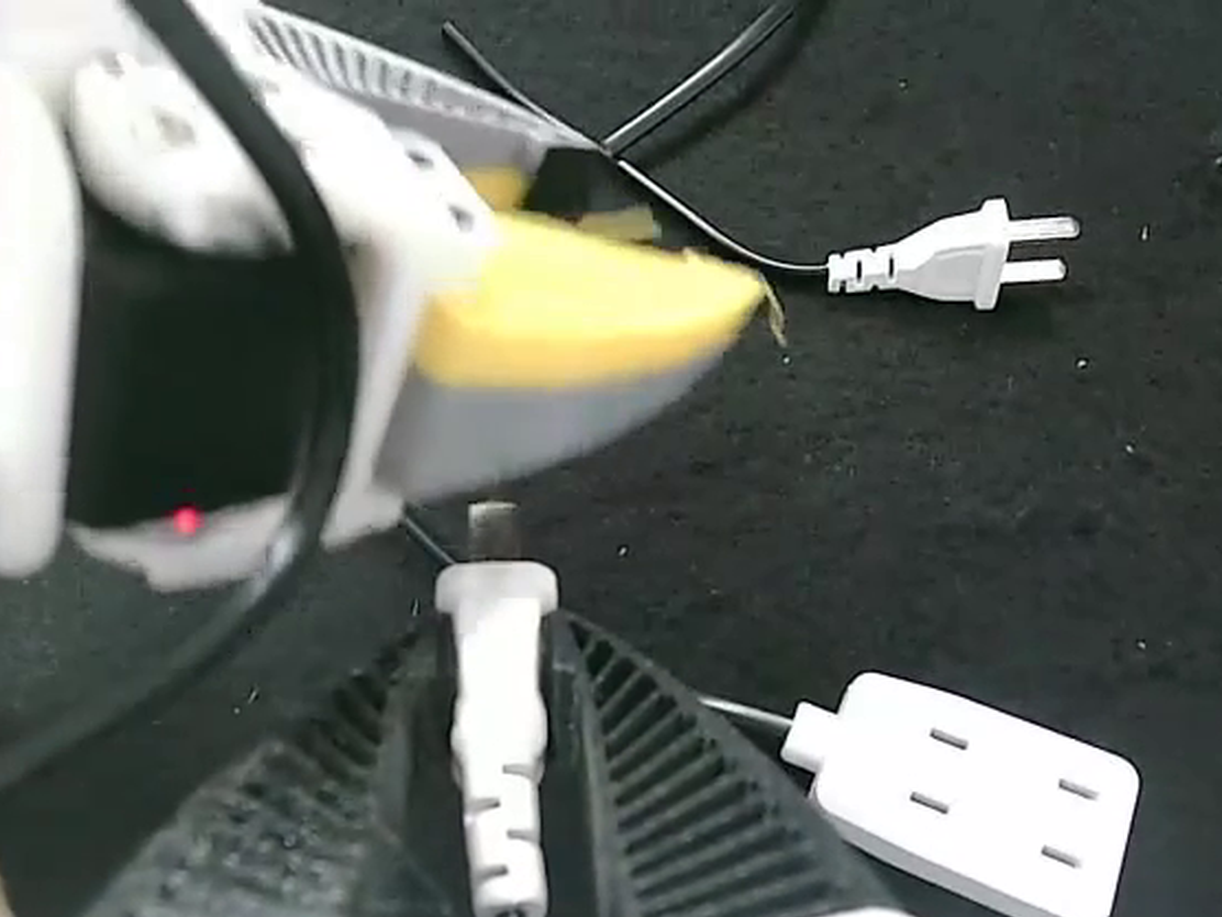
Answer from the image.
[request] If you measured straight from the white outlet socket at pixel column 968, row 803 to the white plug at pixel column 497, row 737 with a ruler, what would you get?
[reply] ~9.4 cm
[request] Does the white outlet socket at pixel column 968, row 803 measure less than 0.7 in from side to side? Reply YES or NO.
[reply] NO
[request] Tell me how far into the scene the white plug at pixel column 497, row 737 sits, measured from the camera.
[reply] ~11.5 cm
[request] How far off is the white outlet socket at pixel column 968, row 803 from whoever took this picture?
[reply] ~16.8 cm
